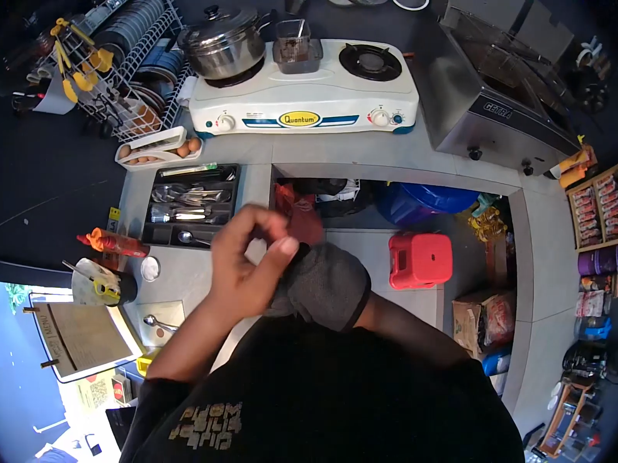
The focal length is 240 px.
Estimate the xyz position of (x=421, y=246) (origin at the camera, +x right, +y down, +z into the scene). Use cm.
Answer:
(61.1, 7.5, 118.2)

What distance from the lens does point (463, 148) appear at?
0.626 meters

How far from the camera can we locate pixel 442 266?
46.15 inches

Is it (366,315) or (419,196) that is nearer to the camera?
(366,315)

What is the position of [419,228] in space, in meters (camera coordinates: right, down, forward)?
(0.697, -0.024, 1.392)

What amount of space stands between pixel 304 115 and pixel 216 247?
1.727 feet

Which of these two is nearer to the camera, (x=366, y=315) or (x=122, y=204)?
(x=366, y=315)

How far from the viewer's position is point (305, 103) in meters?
0.590

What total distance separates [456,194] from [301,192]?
2.255 ft

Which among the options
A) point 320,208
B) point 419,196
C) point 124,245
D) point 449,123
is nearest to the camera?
point 124,245

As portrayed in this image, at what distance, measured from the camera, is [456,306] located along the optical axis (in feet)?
3.902

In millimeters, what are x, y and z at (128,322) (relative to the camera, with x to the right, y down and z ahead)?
(-590, 289, 565)

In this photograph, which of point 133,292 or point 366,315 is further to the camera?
point 133,292

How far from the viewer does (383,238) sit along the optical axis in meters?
1.550

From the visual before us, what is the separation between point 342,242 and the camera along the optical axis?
1530 millimetres

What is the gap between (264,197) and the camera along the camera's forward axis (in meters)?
0.654

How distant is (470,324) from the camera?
3.296ft

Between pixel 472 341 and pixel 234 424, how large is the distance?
132.3cm

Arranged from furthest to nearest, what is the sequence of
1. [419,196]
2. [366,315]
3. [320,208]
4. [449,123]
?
1. [320,208]
2. [419,196]
3. [449,123]
4. [366,315]

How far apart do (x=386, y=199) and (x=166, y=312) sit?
1.231 meters

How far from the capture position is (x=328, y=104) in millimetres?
594

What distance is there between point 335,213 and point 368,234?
30.0cm

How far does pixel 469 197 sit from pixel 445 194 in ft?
0.455
